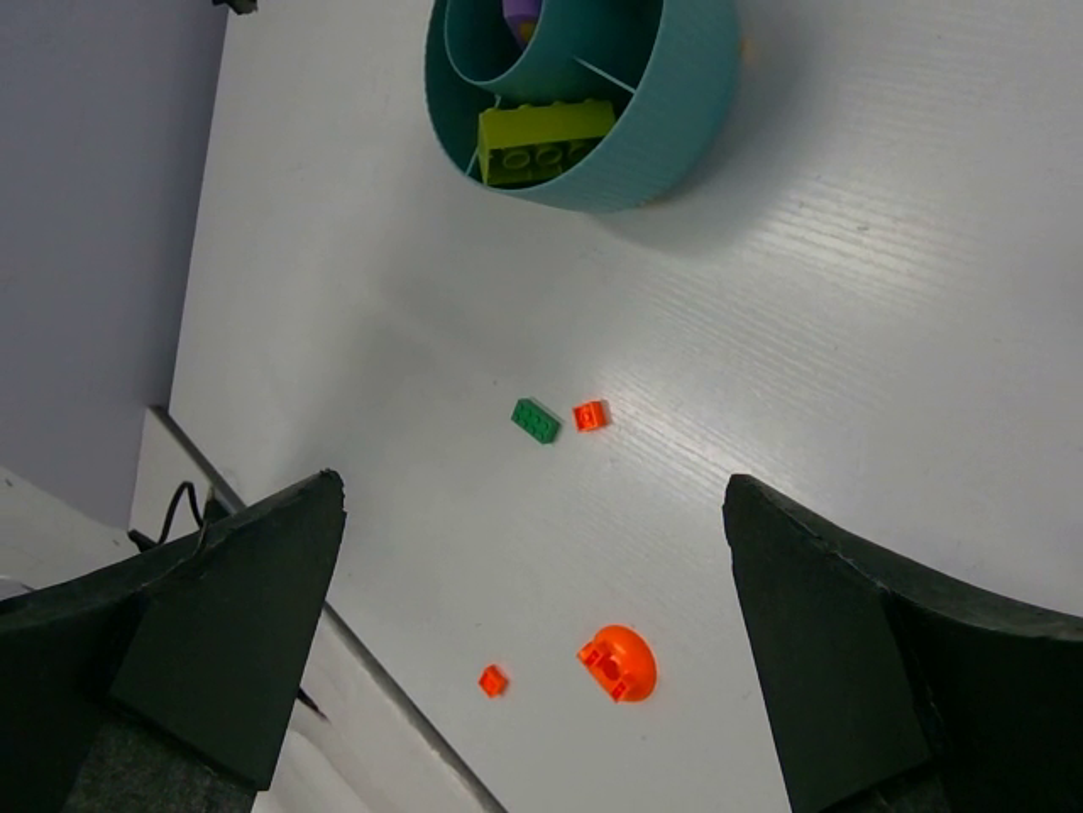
1. Given the small green lego at (x=532, y=415), is the orange lego at (x=618, y=659) down or up from it in the picture?
Down
2. Check this for me: is the orange lego at (x=618, y=659) wider than 0.8 inches? (yes/no)
Yes
